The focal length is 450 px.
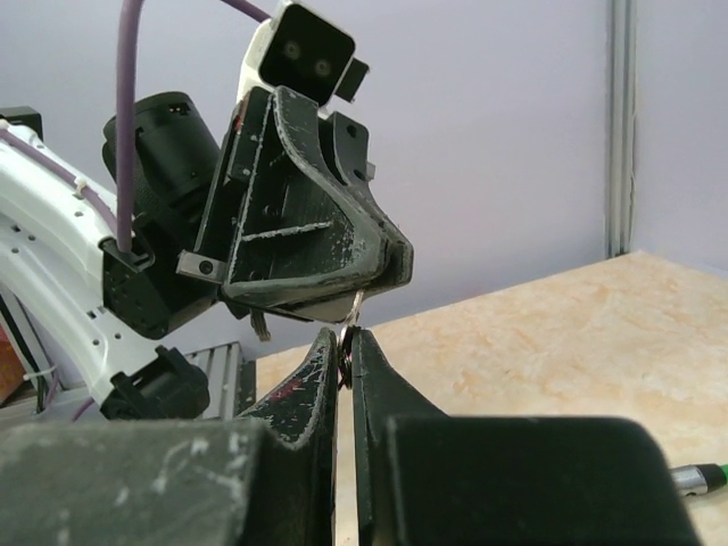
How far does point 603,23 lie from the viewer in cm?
72.4

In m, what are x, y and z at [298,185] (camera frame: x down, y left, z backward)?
(-0.039, 0.028, -0.191)

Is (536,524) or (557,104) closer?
(536,524)

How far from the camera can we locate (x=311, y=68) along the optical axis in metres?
0.23

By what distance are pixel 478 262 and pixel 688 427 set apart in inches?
17.35

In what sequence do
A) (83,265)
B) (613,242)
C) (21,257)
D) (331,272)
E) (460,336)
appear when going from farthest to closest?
(613,242)
(460,336)
(21,257)
(83,265)
(331,272)

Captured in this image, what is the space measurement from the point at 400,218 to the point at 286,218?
1.898 ft

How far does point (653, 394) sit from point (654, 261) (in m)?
0.38

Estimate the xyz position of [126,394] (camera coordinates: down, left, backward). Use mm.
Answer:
(102, 206, -385)

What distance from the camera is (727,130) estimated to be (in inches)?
24.30

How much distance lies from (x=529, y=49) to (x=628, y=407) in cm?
56.3

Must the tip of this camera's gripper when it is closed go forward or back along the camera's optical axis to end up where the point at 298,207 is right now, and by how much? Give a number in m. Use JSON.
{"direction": "forward", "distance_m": 0.037}

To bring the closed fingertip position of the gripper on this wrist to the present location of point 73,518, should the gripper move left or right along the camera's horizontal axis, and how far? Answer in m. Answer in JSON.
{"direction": "left", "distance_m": 0.016}

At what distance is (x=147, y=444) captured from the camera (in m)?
0.03

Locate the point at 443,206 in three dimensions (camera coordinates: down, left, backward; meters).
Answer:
(-0.121, -0.136, -0.768)

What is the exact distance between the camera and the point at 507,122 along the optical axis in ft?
2.44

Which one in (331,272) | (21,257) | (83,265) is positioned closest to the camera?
(331,272)

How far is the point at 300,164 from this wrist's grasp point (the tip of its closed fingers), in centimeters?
7.2

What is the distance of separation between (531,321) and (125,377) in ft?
1.73

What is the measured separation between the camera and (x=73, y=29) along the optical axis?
56.1cm

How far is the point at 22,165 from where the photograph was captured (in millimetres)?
342

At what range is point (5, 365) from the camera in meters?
0.69

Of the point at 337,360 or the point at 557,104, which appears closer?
the point at 337,360

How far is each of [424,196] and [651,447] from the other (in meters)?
0.74

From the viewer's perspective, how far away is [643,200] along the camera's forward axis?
0.79 meters

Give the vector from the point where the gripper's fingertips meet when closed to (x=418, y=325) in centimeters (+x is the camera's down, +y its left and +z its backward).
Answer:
(5.7, -8.9, -55.6)

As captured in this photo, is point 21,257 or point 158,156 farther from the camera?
point 21,257
